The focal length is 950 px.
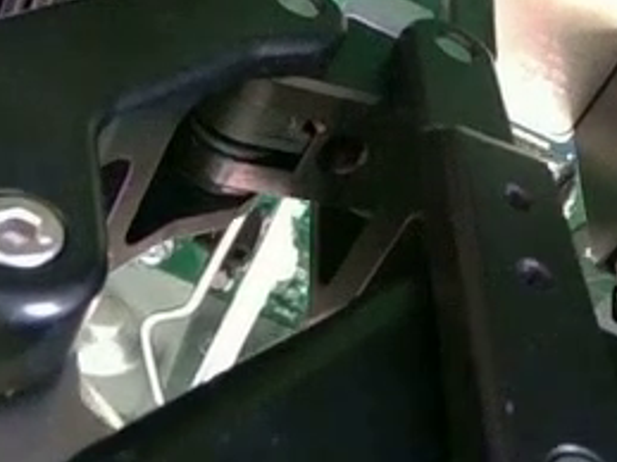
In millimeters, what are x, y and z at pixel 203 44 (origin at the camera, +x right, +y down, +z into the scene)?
(-10, -19, 97)

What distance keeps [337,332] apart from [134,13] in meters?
0.041

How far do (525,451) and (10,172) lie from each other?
0.141 feet

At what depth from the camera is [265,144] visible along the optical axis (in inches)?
4.29

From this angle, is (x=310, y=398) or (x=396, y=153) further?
(x=396, y=153)

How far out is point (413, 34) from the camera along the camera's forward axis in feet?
0.360

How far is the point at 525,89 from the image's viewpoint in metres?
0.155

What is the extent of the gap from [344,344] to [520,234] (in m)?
0.019

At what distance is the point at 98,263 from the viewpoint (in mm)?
72

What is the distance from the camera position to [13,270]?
0.069 m

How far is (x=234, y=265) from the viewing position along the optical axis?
18.3 centimetres

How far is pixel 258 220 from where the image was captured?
0.182 m

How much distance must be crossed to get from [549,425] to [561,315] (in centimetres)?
1.2

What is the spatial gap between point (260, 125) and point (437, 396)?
0.143ft

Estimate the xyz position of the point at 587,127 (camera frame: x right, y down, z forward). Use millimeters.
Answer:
(46, -17, 152)

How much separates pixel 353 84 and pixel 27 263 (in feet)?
0.159

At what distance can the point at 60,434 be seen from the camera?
2.81 inches

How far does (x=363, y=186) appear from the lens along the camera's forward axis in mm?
106

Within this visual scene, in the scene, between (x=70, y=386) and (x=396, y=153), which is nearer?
(x=70, y=386)

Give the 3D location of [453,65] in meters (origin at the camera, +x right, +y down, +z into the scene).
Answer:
(0.017, -0.019, 0.106)
